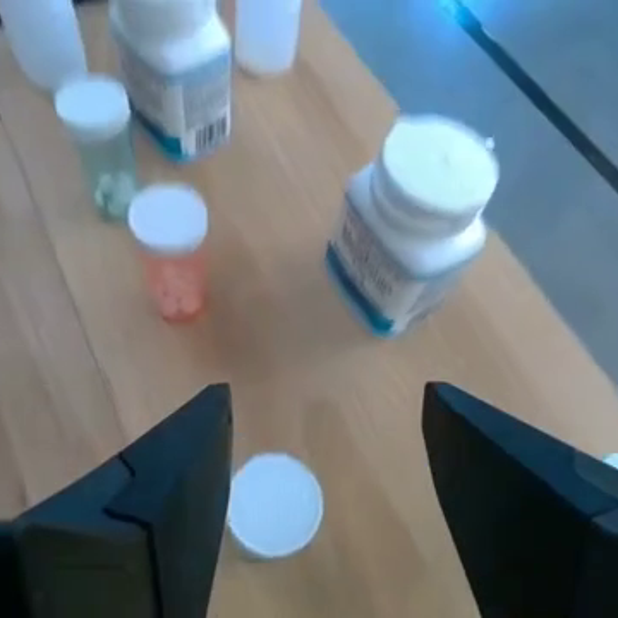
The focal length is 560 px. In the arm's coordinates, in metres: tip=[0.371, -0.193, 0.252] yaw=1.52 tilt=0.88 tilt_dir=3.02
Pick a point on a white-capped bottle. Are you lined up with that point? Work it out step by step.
White-capped bottle: pixel (273, 505)
Going straight down, the gripper lands at: (304, 468)
Gap right in the image ~ -0.008 m
Gap up in the image ~ -0.010 m
Image right, in the arm's axes = (cos(yaw), sin(yaw)) = (cos(1.52), sin(1.52)) = (0.051, 0.999)
Image up, in the arm's axes = (-sin(yaw), cos(yaw)) = (-0.999, 0.051)
Move = gap right * image right + gap up * image up = -0.008 * (0.051, 0.999) + (-0.010) * (-0.999, 0.051) = (0.010, -0.009) m
New position = tip + move = (0.371, -0.193) + (0.010, -0.009) = (0.381, -0.202) m
Length of the move = sqrt(0.010**2 + (-0.009)**2) = 0.013 m
Lined up (within 0.02 m)? 0.013 < 0.02, so yes
